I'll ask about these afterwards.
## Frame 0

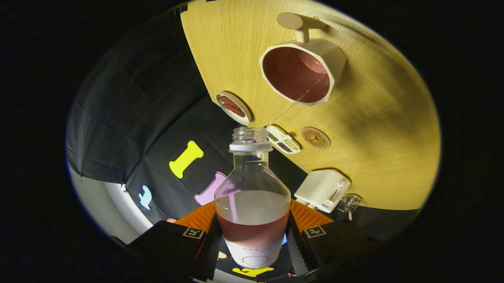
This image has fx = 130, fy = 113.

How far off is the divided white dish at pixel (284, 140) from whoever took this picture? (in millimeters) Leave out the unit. 509
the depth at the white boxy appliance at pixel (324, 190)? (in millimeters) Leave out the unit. 366
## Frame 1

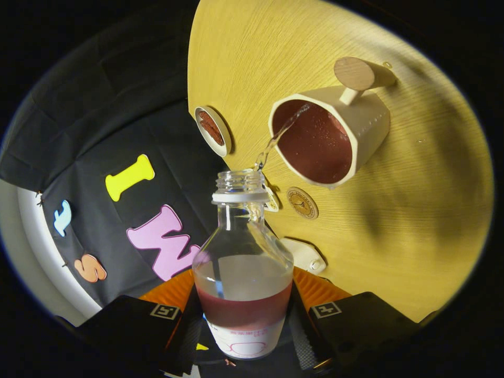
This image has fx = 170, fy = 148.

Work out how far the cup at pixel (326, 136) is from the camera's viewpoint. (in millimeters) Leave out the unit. 188
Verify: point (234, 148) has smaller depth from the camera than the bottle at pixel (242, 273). no
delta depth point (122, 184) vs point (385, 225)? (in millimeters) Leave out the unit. 456
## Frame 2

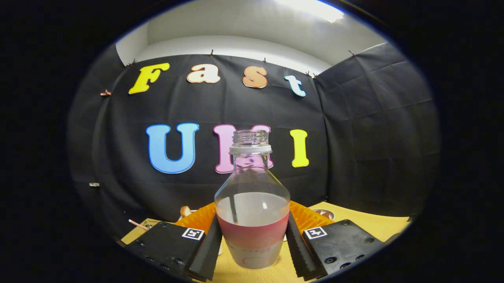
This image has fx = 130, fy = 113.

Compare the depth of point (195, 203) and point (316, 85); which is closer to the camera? point (195, 203)
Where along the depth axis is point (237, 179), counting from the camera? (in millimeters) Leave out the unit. 93
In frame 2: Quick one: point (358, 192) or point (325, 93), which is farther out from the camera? point (325, 93)
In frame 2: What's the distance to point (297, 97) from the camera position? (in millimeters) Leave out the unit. 945
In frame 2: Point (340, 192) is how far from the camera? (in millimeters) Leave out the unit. 885
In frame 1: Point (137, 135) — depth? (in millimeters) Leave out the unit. 757
